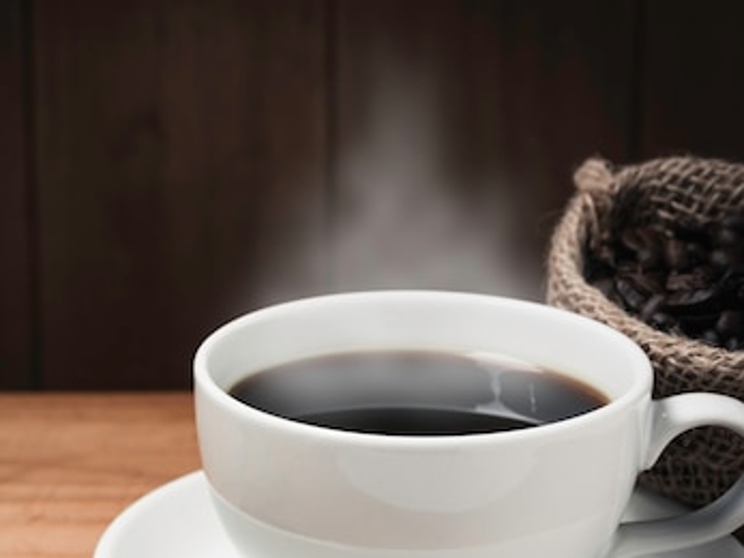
The distance between the camera and the coffee cup handle at pixel (x=721, y=507) comes out to 602mm.
As for the white coffee cup at pixel (x=447, y=496) and the spot at pixel (x=73, y=498), the farther away is the spot at pixel (x=73, y=498).
The straight-line distance between the coffee cup handle at pixel (x=721, y=507) and the black coffee at pixel (x=419, y=393) is 75mm.
